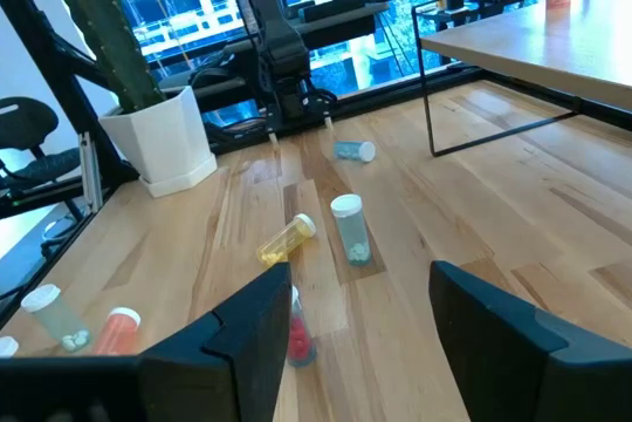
If fog creeps into the image from the bottom edge, which of the white planter or the white cap @ 348,204 is swallowed first?
a. the white planter
b. the white cap
b
Tracing a straight line with your finger from the white planter toward the white cap @ 348,204, do you move right or left?
a. right
b. left
a
If a scanner read this picture from top to bottom, which of the white planter or the white cap @ 348,204 would get scanned last?
a. the white cap
b. the white planter
a
A person faces the camera. To push the white planter toward the white cap @ 348,204, which way should they slide it, their left or right?
a. left
b. right
a
